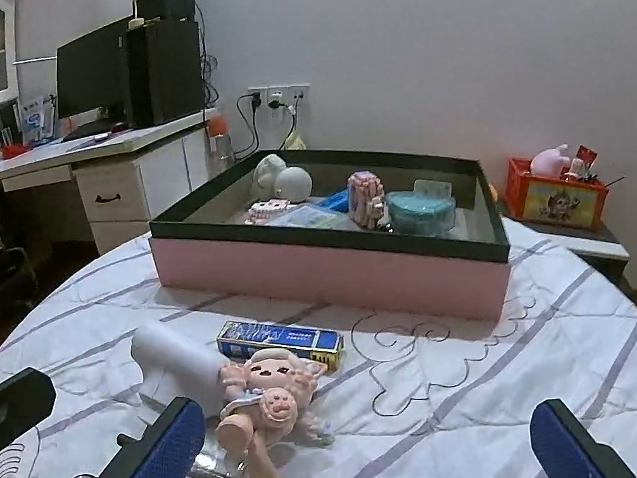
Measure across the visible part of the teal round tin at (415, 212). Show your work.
True size ≈ 6.3 cm
Edge pixels: (388, 211), (455, 215)
Apparent size = √((455 − 388)² + (215 − 211)²) = 67 px
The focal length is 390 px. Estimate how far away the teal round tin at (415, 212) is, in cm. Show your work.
Depth = focal length × true size / apparent size = 390 × 6.3 / 67 = 36.7 cm
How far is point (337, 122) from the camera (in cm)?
134.0
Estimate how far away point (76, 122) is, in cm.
140.8
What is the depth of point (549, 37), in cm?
102.8
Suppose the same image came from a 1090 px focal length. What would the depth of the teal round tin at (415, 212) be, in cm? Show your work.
Depth = focal length × true size / apparent size = 1090 × 6.3 / 67 = 102.5 cm
